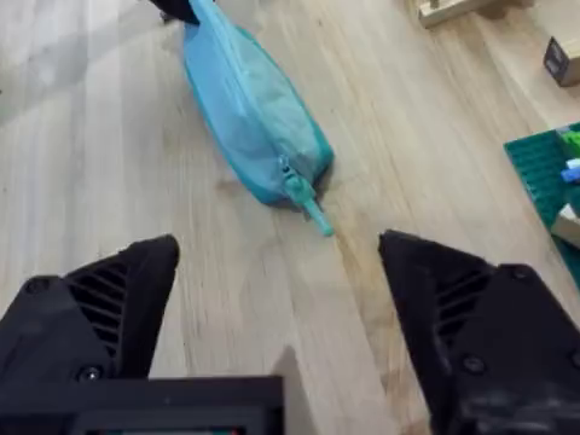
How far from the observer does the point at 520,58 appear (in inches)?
14.98

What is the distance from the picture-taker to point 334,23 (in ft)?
1.508

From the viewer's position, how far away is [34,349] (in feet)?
0.375

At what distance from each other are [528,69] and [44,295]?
0.393 metres

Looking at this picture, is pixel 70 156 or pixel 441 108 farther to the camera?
pixel 70 156

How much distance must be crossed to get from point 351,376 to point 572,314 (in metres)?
0.145

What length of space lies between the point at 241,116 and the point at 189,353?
183 mm

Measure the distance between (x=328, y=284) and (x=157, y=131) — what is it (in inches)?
9.88

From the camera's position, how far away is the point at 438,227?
1.090 feet

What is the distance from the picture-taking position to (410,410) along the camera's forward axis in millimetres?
283

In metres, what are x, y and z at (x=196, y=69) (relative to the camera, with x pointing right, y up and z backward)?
(-0.089, 0.141, -0.415)

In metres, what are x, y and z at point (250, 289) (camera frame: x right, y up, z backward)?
(-0.031, -0.057, -0.349)

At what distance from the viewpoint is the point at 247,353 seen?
0.327 meters

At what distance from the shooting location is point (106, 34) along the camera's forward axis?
560 mm

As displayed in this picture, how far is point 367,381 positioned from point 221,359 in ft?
0.353

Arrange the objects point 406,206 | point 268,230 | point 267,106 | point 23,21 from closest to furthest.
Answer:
point 267,106, point 406,206, point 268,230, point 23,21

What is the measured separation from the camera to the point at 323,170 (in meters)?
0.381

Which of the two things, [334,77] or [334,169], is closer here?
[334,169]

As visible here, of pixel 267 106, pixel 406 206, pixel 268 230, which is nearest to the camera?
pixel 267 106

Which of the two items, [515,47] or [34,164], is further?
[34,164]

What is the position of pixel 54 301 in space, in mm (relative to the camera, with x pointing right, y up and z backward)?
(-71, -25, -132)

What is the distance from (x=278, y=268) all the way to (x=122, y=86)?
0.309 metres

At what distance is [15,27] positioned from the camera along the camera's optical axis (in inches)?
24.80
